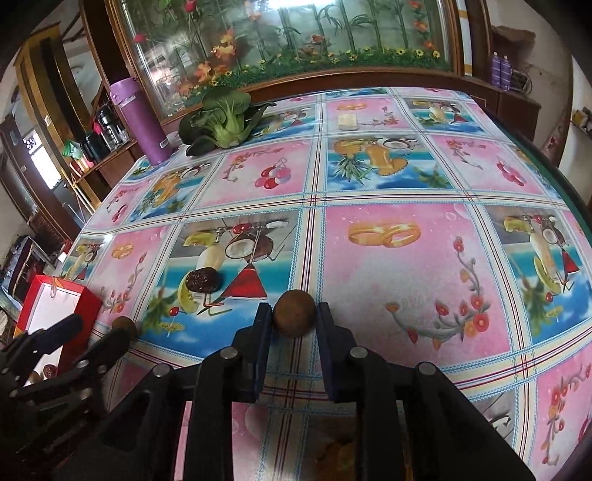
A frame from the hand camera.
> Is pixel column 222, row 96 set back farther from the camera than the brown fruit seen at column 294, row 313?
Yes.
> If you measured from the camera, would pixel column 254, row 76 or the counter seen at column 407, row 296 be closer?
The counter seen at column 407, row 296.
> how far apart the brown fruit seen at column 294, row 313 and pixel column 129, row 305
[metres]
0.165 m.
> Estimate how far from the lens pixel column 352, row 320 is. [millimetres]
123 mm.
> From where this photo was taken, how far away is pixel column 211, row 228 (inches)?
8.1 in.
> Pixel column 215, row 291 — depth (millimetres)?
158 mm.
